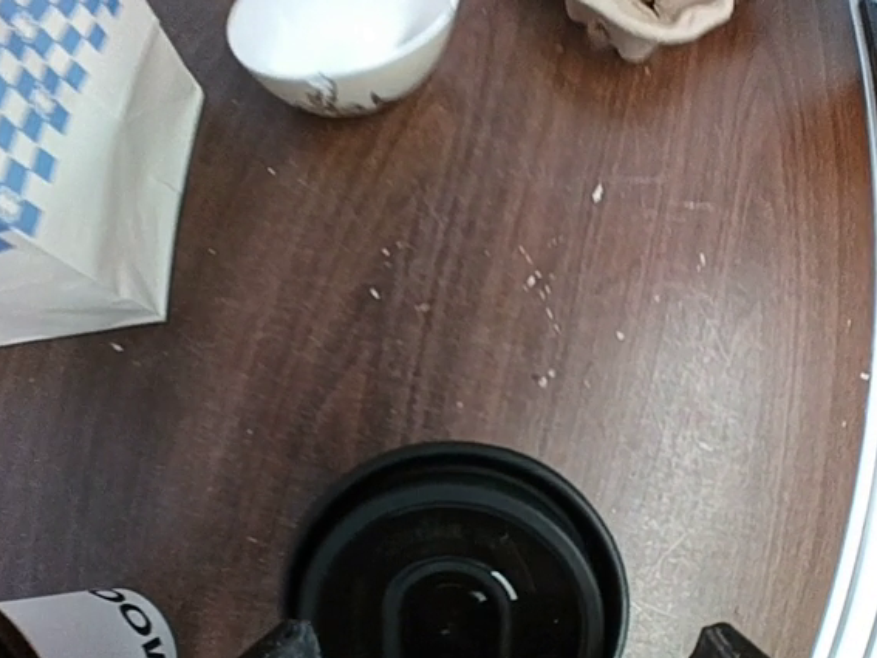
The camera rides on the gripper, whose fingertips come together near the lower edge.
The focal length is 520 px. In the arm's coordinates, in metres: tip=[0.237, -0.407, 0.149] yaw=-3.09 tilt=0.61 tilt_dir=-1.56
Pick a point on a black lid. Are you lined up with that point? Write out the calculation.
Black lid: at (458, 576)
Spot straight below the gripper: (504, 634)
Offset right in the image: about -0.010 m
Offset up in the image: about 0.014 m
Image right, in the arm's axes = (cos(yaw), sin(yaw)) = (cos(-3.09), sin(-3.09)) = (-0.999, -0.052)
Image up, in the arm's axes = (-sin(yaw), cos(yaw)) = (0.052, -0.999)
Move = offset right * image right + offset up * image up = -0.010 * (-0.999, -0.052) + 0.014 * (0.052, -0.999) = (0.011, -0.013) m
Target = tip + move = (0.237, -0.407) + (0.011, -0.013) = (0.248, -0.420) m
Length of the move = sqrt(0.011^2 + (-0.013)^2) = 0.017 m
Lined up (within 0.02 m)? 0.017 < 0.02, so yes
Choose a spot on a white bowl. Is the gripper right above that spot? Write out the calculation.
White bowl: at (341, 50)
Spot straight below the gripper: (504, 634)
Offset right in the image: about -0.092 m
Offset up in the image: about 0.268 m
Image right, in the arm's axes = (cos(yaw), sin(yaw)) = (cos(-3.09), sin(-3.09)) = (-0.999, -0.052)
Image up, in the arm's axes = (-sin(yaw), cos(yaw)) = (0.052, -0.999)
Move = offset right * image right + offset up * image up = -0.092 * (-0.999, -0.052) + 0.268 * (0.052, -0.999) = (0.106, -0.263) m
Target = tip + move = (0.237, -0.407) + (0.106, -0.263) = (0.343, -0.670) m
Length of the move = sqrt(0.106^2 + (-0.263)^2) = 0.284 m
Lined up (within 0.02 m)? 0.284 >= 0.02, so no
